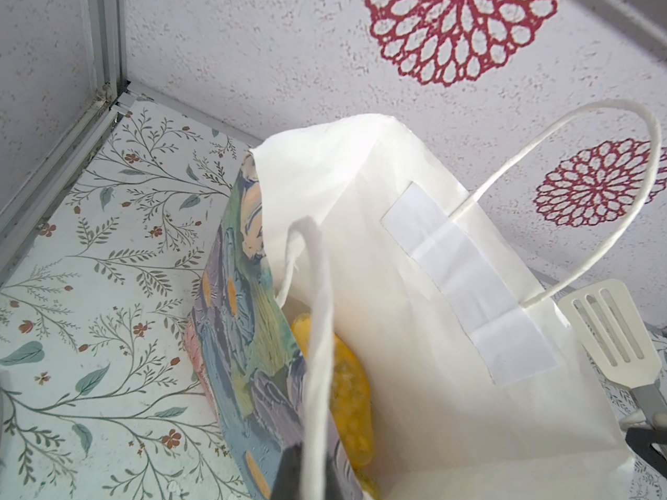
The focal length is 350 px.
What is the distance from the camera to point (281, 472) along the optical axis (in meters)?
0.075

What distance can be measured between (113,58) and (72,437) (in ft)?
1.460

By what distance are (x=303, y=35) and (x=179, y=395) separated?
16.51 inches

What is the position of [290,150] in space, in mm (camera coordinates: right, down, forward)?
(-24, -48, 185)

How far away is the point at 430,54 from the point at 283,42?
0.187m

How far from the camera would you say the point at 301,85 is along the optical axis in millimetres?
499

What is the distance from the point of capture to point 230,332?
18.5cm

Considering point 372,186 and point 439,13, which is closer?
point 372,186

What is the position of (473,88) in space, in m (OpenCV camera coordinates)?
(0.183, -0.200, 0.486)

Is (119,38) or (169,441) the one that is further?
(119,38)

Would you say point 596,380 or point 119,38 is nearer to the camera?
point 596,380

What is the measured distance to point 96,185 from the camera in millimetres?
397

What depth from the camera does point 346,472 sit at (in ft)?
0.364

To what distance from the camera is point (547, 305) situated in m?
0.194

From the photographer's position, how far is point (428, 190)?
0.218 metres

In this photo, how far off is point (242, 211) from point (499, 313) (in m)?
0.157

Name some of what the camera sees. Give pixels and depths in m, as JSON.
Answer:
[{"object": "paper bag", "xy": [430, 309], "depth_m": 0.245}]

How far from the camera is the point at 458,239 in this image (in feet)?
0.707
